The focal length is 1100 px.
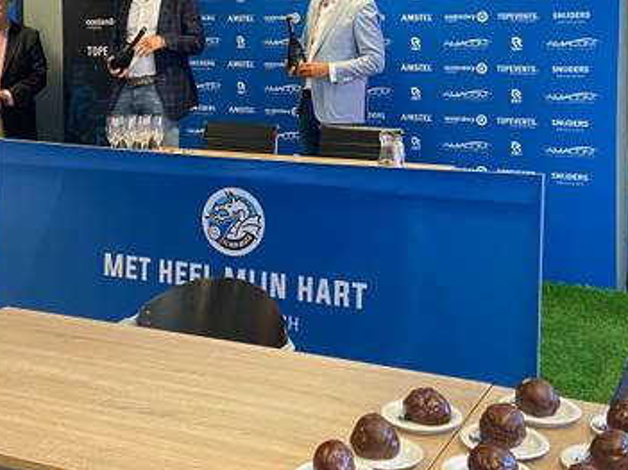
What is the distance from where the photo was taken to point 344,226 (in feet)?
12.8

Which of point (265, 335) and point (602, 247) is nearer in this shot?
point (265, 335)

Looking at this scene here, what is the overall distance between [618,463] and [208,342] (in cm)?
104

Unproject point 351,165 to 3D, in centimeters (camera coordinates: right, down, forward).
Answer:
(13, -25, 387)

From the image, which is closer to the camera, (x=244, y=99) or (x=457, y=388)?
(x=457, y=388)

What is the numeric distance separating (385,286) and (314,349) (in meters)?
0.36

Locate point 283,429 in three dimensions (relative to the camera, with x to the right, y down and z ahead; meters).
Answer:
(-0.05, 0.34, 1.95)

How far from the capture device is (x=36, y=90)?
7076 mm

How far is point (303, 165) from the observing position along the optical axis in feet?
13.0

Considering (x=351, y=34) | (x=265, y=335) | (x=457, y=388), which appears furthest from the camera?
(x=351, y=34)

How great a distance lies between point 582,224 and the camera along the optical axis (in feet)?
19.5

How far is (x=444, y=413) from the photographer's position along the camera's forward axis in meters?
1.96

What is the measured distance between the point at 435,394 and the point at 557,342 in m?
3.30

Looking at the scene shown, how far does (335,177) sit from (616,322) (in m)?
2.25

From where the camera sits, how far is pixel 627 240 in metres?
5.90

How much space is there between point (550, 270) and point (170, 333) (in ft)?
12.7

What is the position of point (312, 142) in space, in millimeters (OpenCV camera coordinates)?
(-11, -474, 5603)

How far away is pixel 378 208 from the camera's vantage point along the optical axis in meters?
3.83

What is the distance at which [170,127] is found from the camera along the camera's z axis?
458 cm

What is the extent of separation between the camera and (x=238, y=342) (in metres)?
2.72

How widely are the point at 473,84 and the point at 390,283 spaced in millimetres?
2596

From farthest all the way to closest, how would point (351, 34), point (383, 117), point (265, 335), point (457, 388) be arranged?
point (383, 117) > point (351, 34) > point (265, 335) > point (457, 388)

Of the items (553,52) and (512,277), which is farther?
(553,52)
